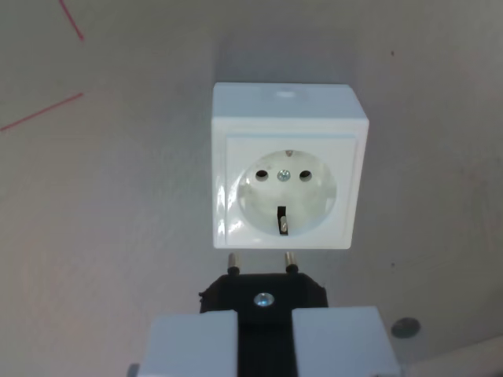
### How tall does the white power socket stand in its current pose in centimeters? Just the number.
5.2

